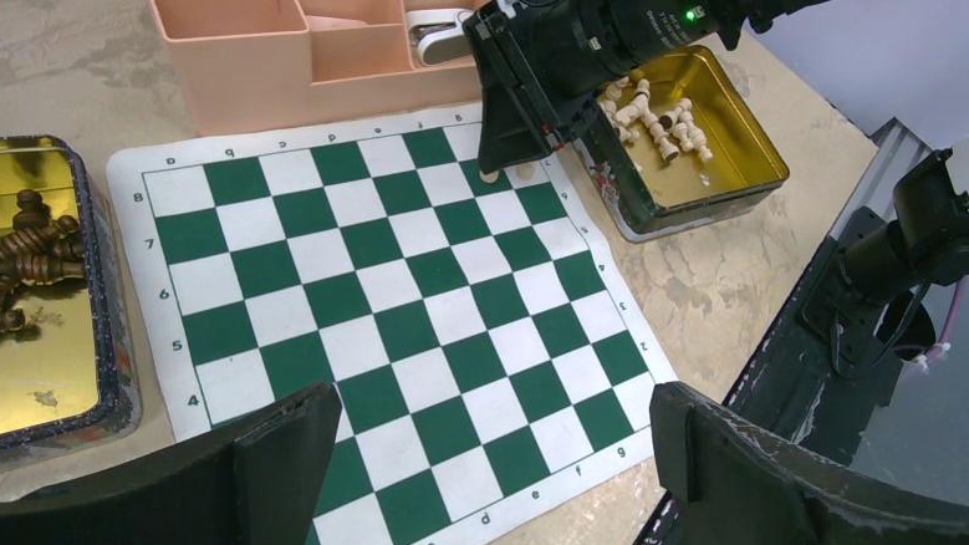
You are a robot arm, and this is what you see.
the pink organizer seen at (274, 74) L-R distance from jaws (cm) = 16.6 to the left
left/right shift for the pawn seen at (31, 218) (cm) = 28.9 to the left
gripper tip distance to the board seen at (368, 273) (cm) = 26.1
tool tip to the pawn seen at (31, 218) along axis (cm) = 16.9
axial distance tip to the pink organizer (cm) = 27.9
